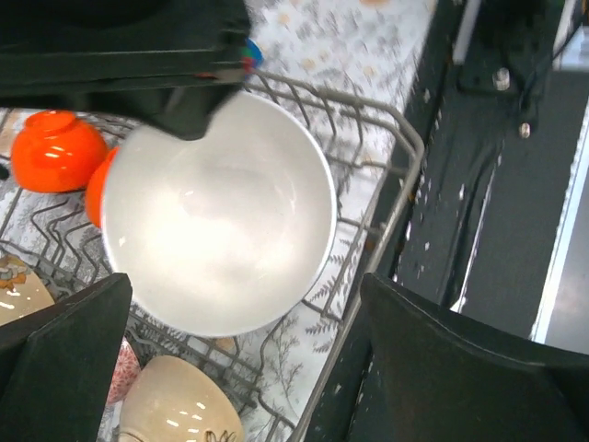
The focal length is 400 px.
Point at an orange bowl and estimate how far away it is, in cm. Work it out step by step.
Location: (58, 149)
Edge pixels: (31, 190), (79, 118)
Apparent size = √((79 − 31)² + (190 − 118)²) = 87 px
Real size ≈ 9.3 cm
Distance from the camera = focal length × real size ÷ apparent size = 400 × 9.3 ÷ 87 = 42.8 cm
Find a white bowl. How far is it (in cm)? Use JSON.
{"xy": [218, 207], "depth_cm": 23.8}
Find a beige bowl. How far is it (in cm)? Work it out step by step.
Location: (178, 407)
Edge pixels: (125, 399), (227, 399)
Apparent size = 227 − 125 = 102 px
Real size ≈ 9.0 cm
Distance from the camera = focal length × real size ÷ apparent size = 400 × 9.0 ÷ 102 = 35.3 cm
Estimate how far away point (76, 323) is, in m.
0.10
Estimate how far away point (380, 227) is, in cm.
38.6
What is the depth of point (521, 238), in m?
0.34
